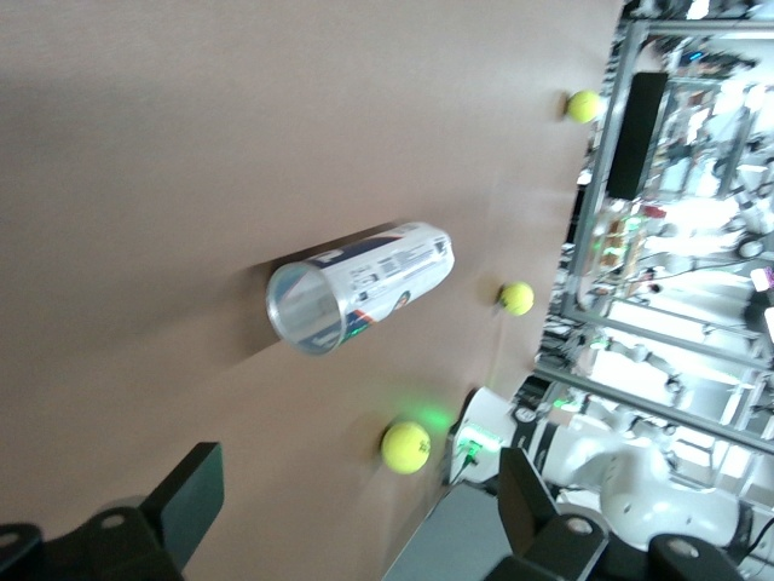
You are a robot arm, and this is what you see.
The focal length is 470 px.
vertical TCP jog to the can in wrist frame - 0.044 metres up
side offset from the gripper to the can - 0.025 metres left
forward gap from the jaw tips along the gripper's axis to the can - 0.197 metres
